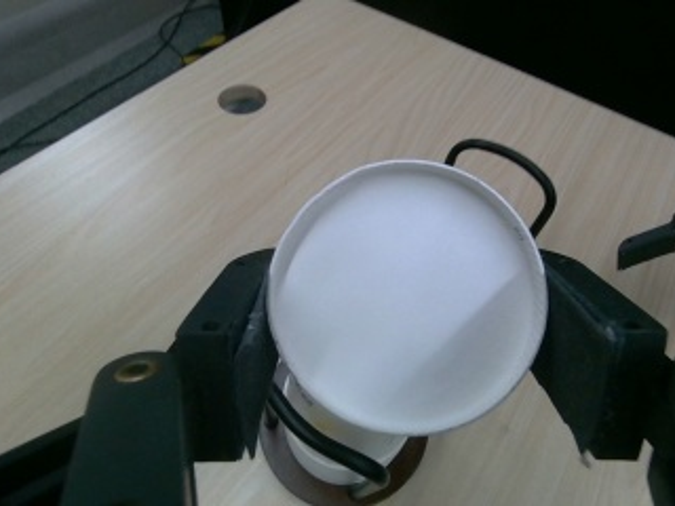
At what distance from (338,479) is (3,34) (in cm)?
175.5

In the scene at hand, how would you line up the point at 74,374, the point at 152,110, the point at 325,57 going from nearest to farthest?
the point at 74,374
the point at 152,110
the point at 325,57

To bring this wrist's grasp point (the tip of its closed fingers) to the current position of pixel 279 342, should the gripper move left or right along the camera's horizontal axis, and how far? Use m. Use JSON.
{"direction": "left", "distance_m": 0.025}

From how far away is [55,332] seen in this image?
0.320 metres

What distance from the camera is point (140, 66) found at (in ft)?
5.292

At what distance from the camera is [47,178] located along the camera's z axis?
15.79 inches

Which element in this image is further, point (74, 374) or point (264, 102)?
point (264, 102)

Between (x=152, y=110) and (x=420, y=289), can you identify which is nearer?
(x=420, y=289)

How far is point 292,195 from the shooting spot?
0.402 m

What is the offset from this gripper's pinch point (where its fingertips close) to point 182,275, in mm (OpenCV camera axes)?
(-131, 9, 238)

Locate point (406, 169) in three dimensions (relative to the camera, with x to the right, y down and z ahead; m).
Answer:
(0.013, -0.016, 0.087)

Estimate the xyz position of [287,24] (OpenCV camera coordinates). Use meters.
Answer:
(-0.060, -0.279, 0.559)

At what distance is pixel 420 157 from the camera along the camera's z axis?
438 mm

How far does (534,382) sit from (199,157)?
13.25 inches

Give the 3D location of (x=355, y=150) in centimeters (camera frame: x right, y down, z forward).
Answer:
(1.8, -9.8, 43.8)

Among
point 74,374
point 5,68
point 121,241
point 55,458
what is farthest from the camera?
point 5,68

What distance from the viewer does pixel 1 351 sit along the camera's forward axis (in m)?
0.311

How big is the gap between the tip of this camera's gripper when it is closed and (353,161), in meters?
0.330

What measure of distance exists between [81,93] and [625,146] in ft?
5.262

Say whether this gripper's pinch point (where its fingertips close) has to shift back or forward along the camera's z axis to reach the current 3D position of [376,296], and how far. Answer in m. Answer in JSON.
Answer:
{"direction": "back", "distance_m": 0.028}

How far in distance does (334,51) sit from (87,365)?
414mm

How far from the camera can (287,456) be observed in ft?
0.884

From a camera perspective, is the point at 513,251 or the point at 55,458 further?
the point at 513,251

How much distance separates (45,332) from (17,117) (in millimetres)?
1449

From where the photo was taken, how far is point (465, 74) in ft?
1.701

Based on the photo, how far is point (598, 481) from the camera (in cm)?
27.7

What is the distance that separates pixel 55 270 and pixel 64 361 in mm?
76
